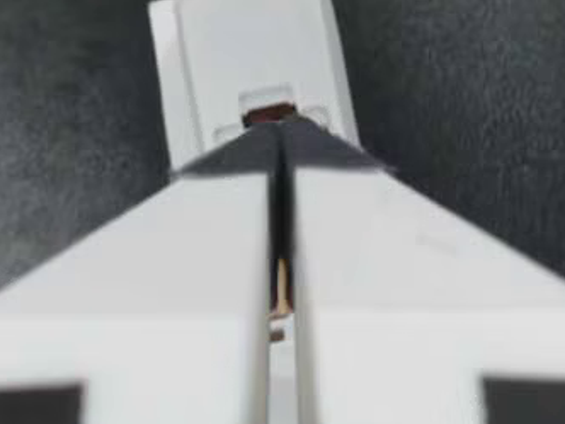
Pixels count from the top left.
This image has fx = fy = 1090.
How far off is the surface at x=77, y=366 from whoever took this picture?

Approximately 65mm

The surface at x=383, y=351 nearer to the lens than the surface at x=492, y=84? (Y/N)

Y

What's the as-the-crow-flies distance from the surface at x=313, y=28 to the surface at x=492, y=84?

Approximately 58mm

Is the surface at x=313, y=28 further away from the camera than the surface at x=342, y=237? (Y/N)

Y

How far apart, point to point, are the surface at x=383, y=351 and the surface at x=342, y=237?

Approximately 18mm

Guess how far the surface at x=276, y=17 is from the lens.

Approximately 309mm

